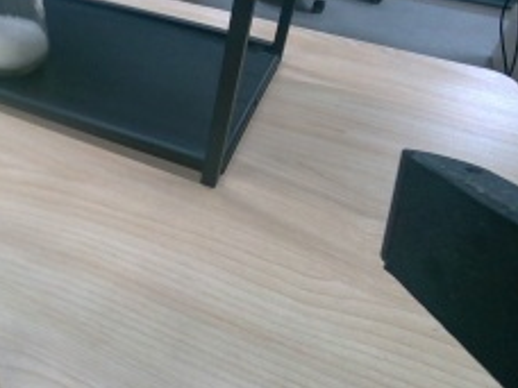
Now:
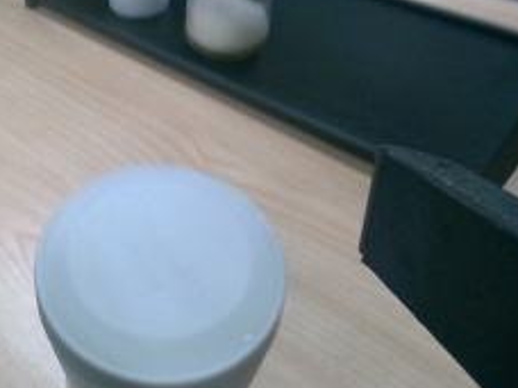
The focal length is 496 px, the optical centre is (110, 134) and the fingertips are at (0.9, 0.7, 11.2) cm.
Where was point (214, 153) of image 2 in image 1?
out of view
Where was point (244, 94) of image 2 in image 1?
[28, 104]
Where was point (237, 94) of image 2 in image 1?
[22, 105]
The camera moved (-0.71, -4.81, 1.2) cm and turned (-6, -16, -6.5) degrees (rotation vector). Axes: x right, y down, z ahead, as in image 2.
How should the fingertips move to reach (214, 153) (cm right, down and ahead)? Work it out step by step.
Same point in image 1: out of view, so can't triangulate
Estimated depth ~ 33.1 cm
Right of the camera = (x - centre x) * depth / focal length = (214 - 110) * 33.1 / 496 = 6.9 cm
Down from the camera = (y - centre y) * depth / focal length = (153 - 134) * 33.1 / 496 = 1.3 cm
From the fingertips = (right, down, depth) - fingertips = (6.9, 1.3, 33.1) - (0.9, 0.7, 11.2) = (6.0, 0.6, 21.9) cm
Between the fingers? no
